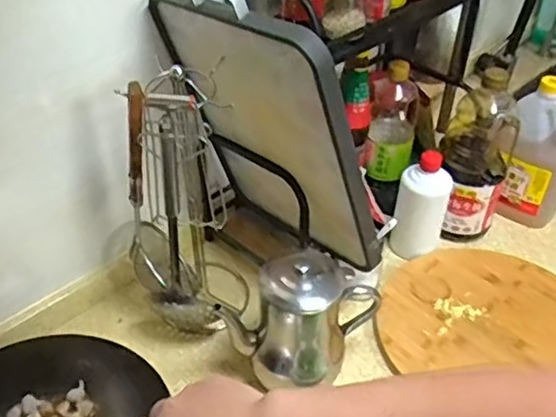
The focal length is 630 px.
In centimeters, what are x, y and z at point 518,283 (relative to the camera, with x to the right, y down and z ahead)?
(36.3, 11.3, 97.2)

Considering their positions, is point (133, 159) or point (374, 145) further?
point (374, 145)

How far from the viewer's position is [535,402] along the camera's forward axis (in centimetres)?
39.2

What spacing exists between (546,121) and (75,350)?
0.797 metres

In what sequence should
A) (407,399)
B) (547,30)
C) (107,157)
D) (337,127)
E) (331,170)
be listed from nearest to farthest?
(407,399) < (337,127) < (331,170) < (107,157) < (547,30)

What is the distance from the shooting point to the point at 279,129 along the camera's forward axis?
76.0 centimetres

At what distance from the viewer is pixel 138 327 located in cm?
91.1

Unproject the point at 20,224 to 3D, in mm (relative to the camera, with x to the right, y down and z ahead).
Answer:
(-385, 24, 934)

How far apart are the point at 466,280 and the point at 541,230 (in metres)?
0.207

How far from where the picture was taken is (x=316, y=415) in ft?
1.435

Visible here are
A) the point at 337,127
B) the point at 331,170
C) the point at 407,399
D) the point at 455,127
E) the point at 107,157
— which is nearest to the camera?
the point at 407,399

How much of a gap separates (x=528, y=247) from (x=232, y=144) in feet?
1.729

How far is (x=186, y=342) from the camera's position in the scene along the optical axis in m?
0.898

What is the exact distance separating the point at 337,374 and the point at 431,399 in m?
0.426

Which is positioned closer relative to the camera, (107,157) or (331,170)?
(331,170)

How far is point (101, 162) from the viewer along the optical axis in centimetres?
83.3

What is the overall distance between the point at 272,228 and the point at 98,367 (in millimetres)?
410

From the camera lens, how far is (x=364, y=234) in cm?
80.9

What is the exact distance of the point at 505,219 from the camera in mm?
1118

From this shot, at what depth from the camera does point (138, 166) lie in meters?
0.758

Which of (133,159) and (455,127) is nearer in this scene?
(133,159)

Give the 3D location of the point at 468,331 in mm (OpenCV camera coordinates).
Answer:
(268, 174, 904)

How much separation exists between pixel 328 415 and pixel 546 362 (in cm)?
52.0
